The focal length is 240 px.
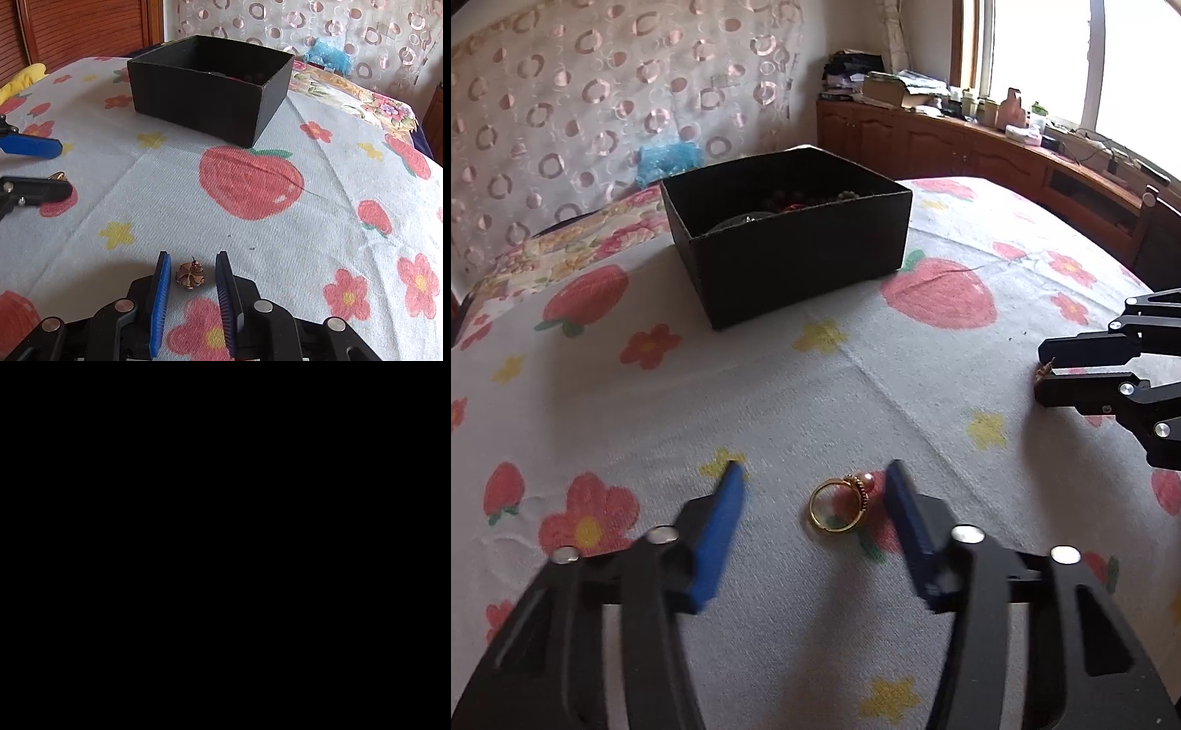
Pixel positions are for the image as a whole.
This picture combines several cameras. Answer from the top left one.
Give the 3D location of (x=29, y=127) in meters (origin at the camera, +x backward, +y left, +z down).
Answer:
(-0.211, 0.219, -0.067)

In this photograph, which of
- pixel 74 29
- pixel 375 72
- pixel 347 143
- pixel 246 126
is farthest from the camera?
pixel 375 72

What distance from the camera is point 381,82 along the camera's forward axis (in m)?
1.532

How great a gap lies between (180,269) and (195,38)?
0.885 ft

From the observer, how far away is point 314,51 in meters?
1.662

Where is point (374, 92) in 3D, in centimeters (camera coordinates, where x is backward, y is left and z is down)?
(-108.0, -85.1, -49.3)

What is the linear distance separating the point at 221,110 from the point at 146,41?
1317mm

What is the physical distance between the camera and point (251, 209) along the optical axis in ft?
0.513

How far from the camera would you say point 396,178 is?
19.8cm

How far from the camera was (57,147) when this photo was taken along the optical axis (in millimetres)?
171

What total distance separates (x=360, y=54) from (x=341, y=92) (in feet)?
2.974

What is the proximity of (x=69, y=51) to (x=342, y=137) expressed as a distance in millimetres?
1036

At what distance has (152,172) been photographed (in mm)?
172

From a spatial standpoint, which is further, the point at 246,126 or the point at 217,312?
the point at 246,126

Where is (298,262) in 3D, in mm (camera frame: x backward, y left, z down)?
(-132, -46, 47)

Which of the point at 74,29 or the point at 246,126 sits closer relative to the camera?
the point at 246,126

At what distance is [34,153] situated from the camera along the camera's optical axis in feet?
0.519

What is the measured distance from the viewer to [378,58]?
1.440 metres

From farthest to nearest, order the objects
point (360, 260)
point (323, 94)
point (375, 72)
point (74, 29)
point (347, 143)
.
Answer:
point (375, 72)
point (323, 94)
point (74, 29)
point (347, 143)
point (360, 260)

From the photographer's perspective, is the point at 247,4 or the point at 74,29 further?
the point at 247,4

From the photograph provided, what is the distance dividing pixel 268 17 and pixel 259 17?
3.00 inches

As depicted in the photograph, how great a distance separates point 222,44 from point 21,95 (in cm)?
32.5

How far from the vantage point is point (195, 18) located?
72.32 inches
